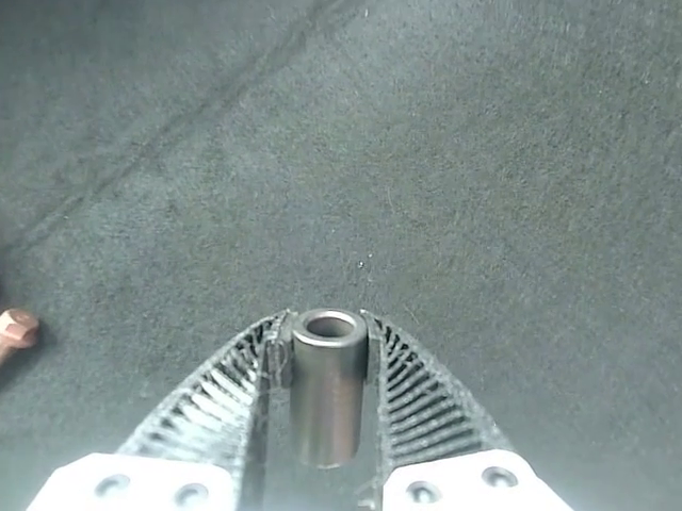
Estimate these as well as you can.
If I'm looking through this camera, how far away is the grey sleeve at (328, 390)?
Depth: 12.0 cm.
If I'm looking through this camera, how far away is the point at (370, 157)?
Depth: 23.1 cm.
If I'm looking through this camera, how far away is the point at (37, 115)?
Depth: 25.3 cm.
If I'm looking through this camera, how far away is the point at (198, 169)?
Depth: 23.9 cm.
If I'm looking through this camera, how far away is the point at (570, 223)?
Depth: 21.5 cm.
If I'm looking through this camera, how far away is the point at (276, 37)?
Depth: 24.5 cm.
